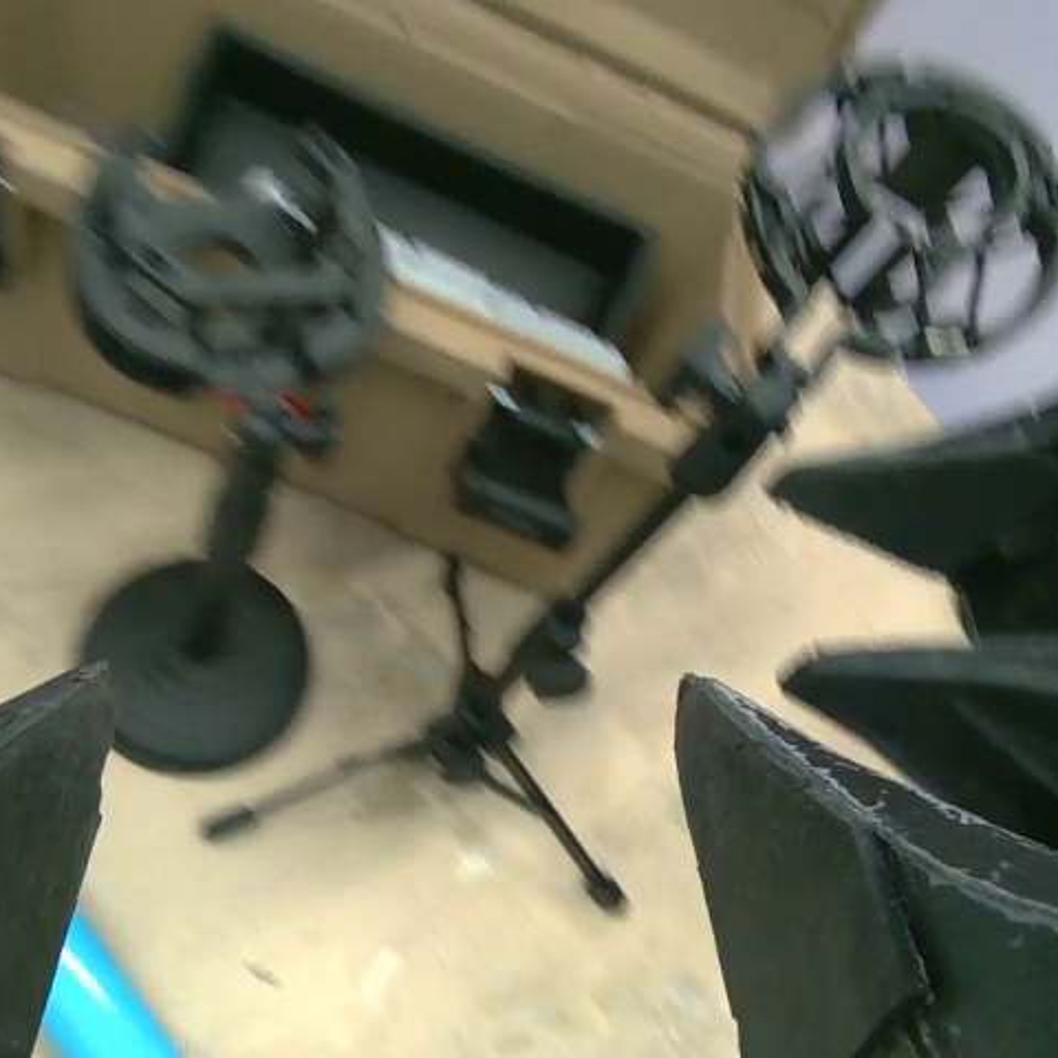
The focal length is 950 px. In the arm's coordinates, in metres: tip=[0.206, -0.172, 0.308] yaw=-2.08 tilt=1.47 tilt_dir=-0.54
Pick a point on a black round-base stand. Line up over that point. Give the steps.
Black round-base stand: at (195, 638)
Going straight down, the gripper lands at: (200, 1012)
Error right in the image ≈ -0.027 m
Error up in the image ≈ 0.142 m
Image right, in the arm's axes = (cos(yaw), sin(yaw)) = (cos(-2.08), sin(-2.08)) = (-0.487, -0.873)
Image up, in the arm's axes = (-sin(yaw), cos(yaw)) = (0.873, -0.487)
Move = error right · image right + error up · image up = -0.027 · (-0.487, -0.873) + 0.142 · (0.873, -0.487) = (0.137, -0.046) m
Target = tip + move = (0.206, -0.172) + (0.137, -0.046) = (0.343, -0.218) m
Length of the move = √(0.137² + (-0.046)²) = 0.145 m
Lined up before the move (within 0.02 m)? 0.145 ≥ 0.02, so no
